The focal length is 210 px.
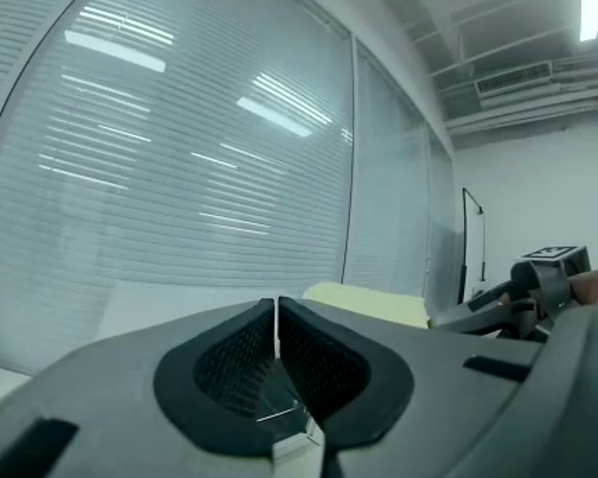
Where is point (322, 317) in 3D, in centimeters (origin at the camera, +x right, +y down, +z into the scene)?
(1.1, 3.5, 9.4)

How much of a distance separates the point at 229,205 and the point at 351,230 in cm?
52.6

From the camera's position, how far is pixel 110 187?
32.0 centimetres

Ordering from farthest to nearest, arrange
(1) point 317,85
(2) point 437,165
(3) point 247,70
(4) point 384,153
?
1. (2) point 437,165
2. (4) point 384,153
3. (1) point 317,85
4. (3) point 247,70

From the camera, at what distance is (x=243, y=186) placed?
523 millimetres

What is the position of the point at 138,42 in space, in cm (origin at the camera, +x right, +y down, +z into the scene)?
(-37.9, -46.4, 27.4)

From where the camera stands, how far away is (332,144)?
29.33 inches

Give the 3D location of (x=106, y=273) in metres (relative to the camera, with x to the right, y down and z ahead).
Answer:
(-0.389, 0.093, 0.335)

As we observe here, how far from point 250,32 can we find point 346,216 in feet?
2.474

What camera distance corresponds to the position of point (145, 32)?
0.276 m

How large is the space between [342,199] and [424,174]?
1.096 metres

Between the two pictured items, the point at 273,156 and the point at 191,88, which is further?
the point at 273,156

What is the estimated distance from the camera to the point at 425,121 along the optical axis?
1.569 meters

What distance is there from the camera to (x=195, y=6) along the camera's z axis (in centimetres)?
33.4

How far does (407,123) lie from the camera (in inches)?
50.98

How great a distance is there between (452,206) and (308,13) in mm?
2308

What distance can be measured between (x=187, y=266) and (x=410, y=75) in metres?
2.092

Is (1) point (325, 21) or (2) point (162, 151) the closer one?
(2) point (162, 151)

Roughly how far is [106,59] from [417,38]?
2.707 meters

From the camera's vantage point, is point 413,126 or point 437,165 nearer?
point 413,126

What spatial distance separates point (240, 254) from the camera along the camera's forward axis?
0.541 metres

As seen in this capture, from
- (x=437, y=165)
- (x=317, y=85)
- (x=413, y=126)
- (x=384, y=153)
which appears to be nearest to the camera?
(x=317, y=85)

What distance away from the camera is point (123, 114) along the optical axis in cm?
30.5
